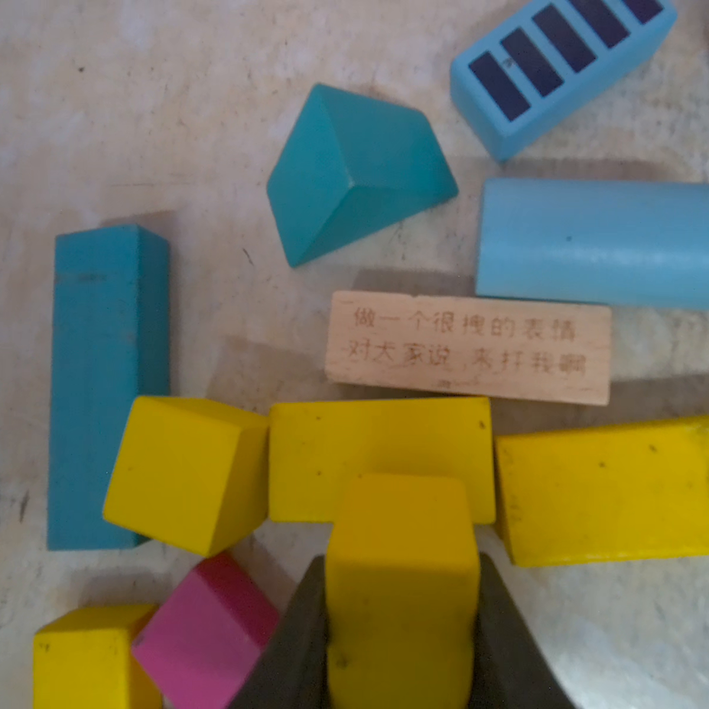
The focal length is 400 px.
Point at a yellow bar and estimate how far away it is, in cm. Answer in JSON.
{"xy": [400, 436], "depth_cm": 10.5}
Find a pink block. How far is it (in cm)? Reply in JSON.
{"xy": [199, 646], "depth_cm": 10.6}
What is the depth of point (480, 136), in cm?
12.4
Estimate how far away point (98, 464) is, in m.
0.116
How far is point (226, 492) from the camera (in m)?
0.096
